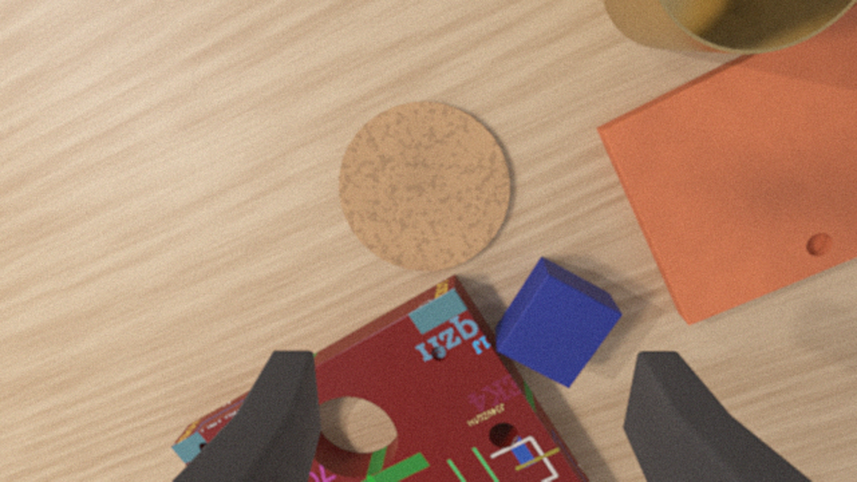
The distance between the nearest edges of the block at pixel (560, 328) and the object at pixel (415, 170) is 1in.
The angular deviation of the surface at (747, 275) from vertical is 90 deg.
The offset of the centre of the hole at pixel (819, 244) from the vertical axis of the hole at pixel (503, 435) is 7in.
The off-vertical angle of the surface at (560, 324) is 90 deg.
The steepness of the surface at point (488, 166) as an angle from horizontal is 0 deg.
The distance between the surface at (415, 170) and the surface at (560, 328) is 4in.
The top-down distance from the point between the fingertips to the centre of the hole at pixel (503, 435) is 5in.
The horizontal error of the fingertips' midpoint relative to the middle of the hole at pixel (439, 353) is 3in.
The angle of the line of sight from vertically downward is 17 deg.
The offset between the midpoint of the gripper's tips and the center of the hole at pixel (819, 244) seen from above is 7in.
